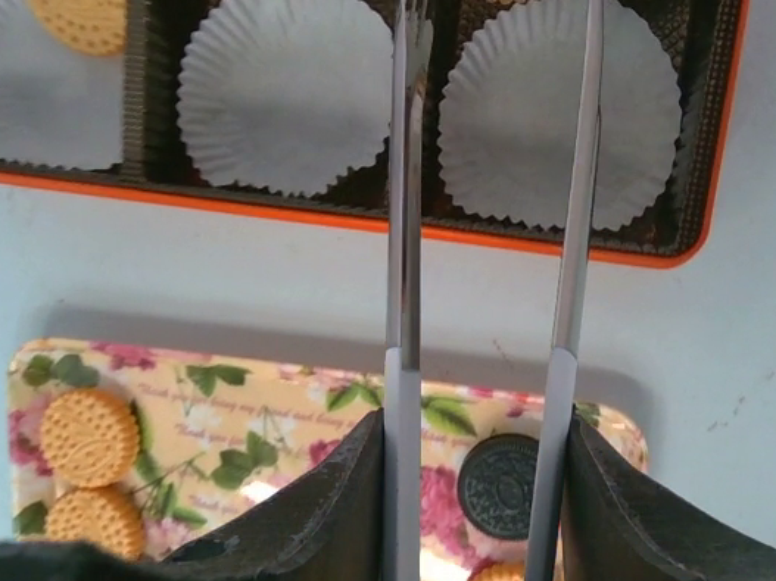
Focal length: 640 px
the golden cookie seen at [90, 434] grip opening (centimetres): 4.8
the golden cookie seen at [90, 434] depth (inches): 11.6
